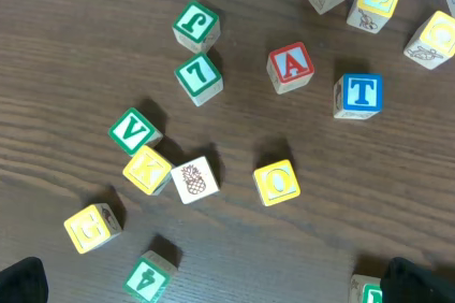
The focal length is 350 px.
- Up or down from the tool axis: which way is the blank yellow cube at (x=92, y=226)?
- Down
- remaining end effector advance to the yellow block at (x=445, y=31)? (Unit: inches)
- 8.8 inches
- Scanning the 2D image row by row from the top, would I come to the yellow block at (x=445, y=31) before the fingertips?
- Yes
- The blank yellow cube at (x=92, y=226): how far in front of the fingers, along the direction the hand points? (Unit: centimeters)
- 15.6 centimeters
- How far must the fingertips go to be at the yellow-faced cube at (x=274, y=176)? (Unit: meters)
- 0.187 meters
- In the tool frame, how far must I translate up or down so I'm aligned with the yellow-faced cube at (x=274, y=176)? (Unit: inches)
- Down: 2.5 inches
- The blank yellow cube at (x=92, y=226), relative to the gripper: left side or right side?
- Left
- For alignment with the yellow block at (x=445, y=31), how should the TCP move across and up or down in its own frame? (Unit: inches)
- Right: 7.4 inches, then up: 1.5 inches
